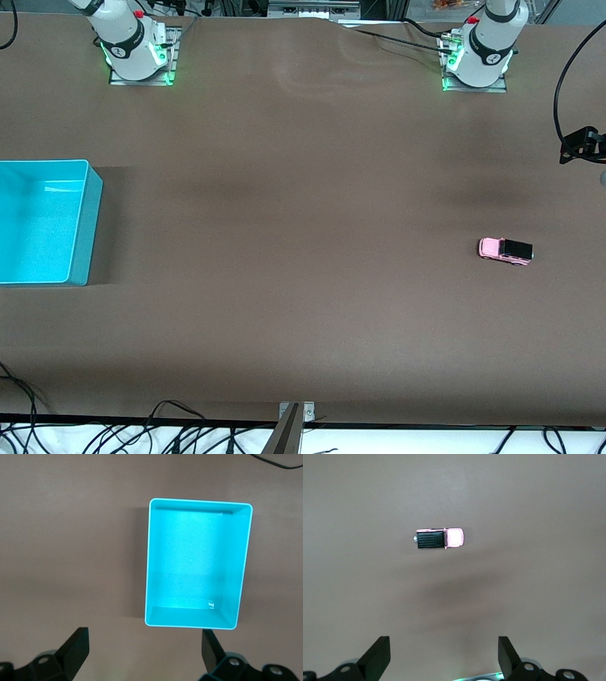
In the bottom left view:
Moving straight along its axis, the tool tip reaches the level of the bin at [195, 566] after 41.7 cm.
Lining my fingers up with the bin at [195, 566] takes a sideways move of 12.2 cm to the right.
